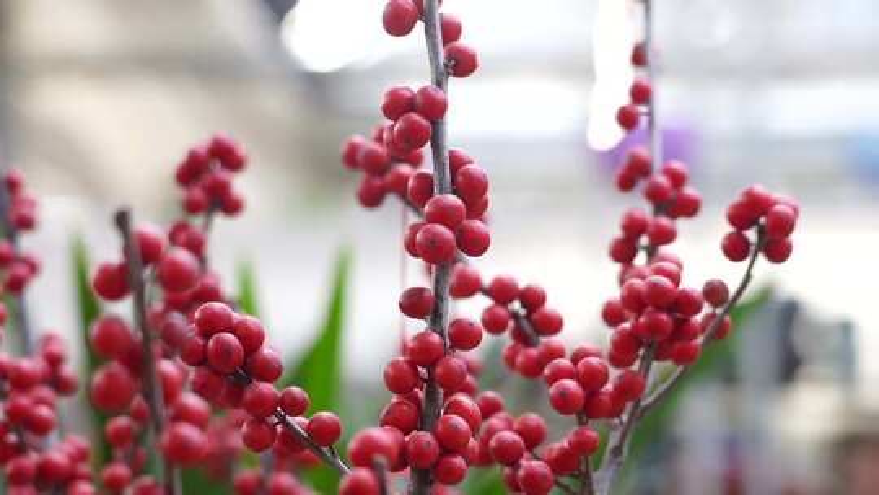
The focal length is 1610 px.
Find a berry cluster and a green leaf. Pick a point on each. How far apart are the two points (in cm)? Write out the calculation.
Berry cluster: pixel (212, 176), depth ≈ 38.1 cm
Green leaf: pixel (90, 355), depth ≈ 45.4 cm
Difference in the image plane ≈ 6.5 cm
Depth difference = 45.4 − 38.1 = 7.3 cm
Straight-line distance = √(difference in the image plane² + depth difference²) = √(6.5² + 7.3²) = 9.8 cm
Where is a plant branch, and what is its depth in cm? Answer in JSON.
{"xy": [708, 331], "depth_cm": 34.3}
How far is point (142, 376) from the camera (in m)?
0.28
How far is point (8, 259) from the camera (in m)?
0.39
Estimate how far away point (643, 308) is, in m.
0.33
